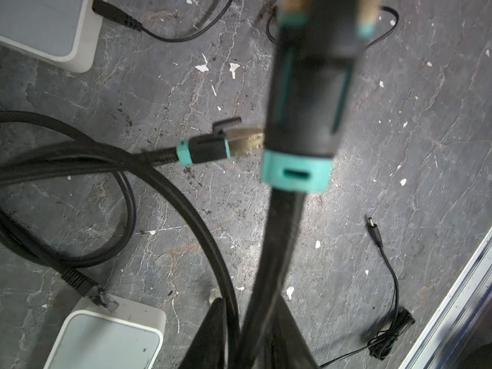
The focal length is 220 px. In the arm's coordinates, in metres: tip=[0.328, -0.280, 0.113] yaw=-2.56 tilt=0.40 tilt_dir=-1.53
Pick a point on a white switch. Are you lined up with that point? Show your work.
White switch: at (103, 350)
Spot straight below the gripper: (220, 233)
Error right in the picture ≈ -0.089 m
Error up in the picture ≈ -0.070 m
Picture right, in the arm's axes = (cos(yaw), sin(yaw)) = (cos(-2.56), sin(-2.56)) = (-0.836, -0.549)
Picture up, in the arm's axes = (-sin(yaw), cos(yaw)) = (0.549, -0.836)
Move = error right · picture right + error up · picture up = -0.089 · (-0.836, -0.549) + (-0.070) · (0.549, -0.836) = (0.036, 0.107) m
Goal = tip + move = (0.328, -0.280) + (0.036, 0.107) = (0.364, -0.173) m
Distance to move = √(0.036² + 0.107²) = 0.113 m
Lined up (within 0.02 m)? 0.113 ≥ 0.02, so no
